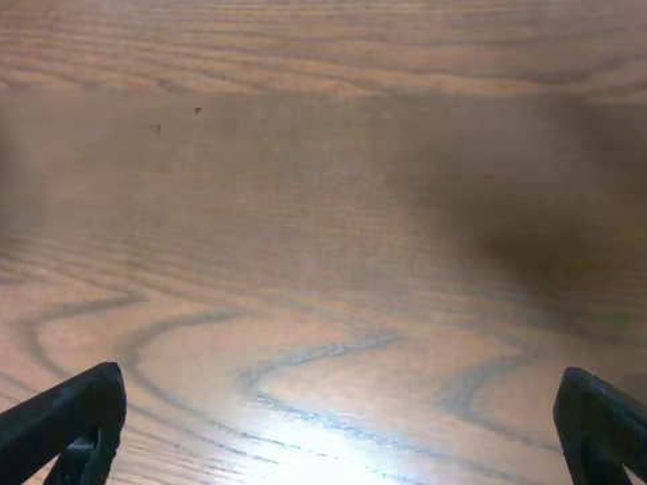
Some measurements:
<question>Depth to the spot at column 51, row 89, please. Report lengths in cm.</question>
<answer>42.1</answer>
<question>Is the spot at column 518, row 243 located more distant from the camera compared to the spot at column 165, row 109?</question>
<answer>No.</answer>
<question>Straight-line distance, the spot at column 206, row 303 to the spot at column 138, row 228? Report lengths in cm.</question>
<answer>9.1</answer>
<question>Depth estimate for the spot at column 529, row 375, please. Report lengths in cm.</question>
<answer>26.1</answer>
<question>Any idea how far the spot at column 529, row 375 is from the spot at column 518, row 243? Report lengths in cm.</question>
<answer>8.3</answer>
